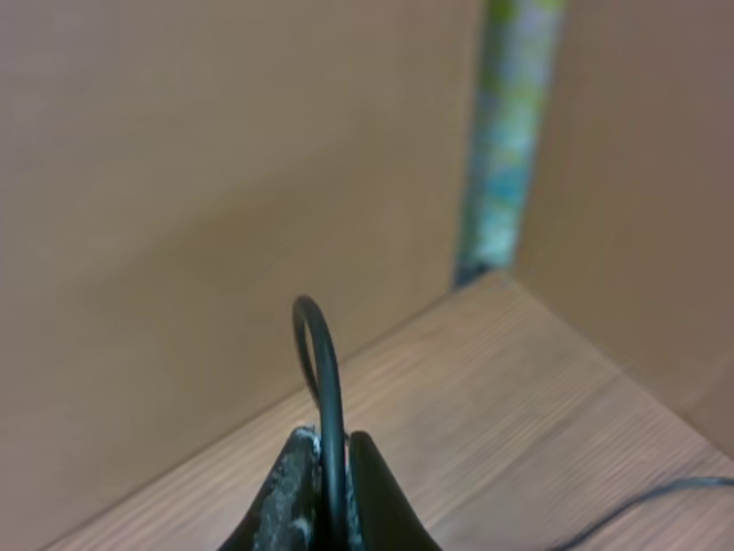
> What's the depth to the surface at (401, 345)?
51.3 centimetres
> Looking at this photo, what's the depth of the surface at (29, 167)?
22.6 centimetres
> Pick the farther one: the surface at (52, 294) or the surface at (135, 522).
the surface at (135, 522)
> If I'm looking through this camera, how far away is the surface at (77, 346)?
30.1 centimetres
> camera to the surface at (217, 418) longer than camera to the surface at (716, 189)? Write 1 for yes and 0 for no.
1
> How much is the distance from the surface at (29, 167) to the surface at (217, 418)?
27.6 centimetres
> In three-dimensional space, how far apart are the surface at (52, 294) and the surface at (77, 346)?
4.5 centimetres
